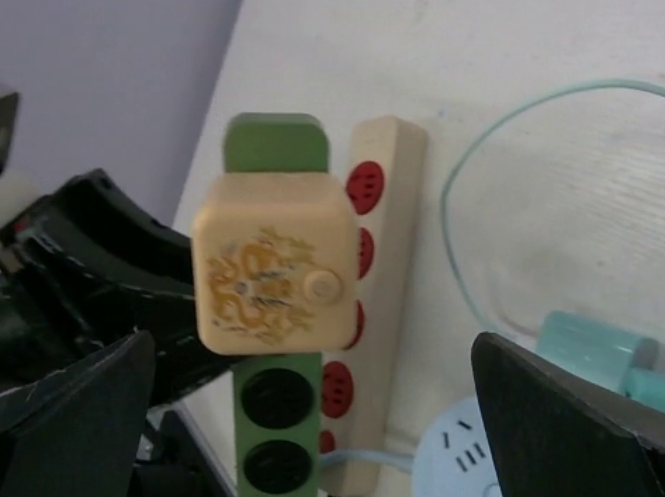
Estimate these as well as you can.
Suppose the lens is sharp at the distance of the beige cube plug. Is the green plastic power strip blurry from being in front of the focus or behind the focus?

behind the focus

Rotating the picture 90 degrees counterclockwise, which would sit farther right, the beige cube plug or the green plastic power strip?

the green plastic power strip

